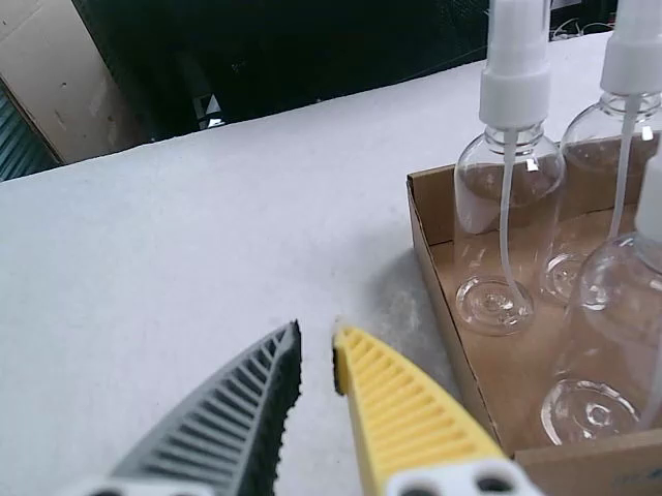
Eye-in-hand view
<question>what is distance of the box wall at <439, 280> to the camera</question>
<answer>Its depth is about 26.1 cm.</answer>
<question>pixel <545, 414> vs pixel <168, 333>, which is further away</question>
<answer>Pixel <168, 333>, I'd say.</answer>
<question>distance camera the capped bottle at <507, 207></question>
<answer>It's 22.2 cm away.</answer>
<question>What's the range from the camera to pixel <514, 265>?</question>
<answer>25.8 cm from the camera.</answer>
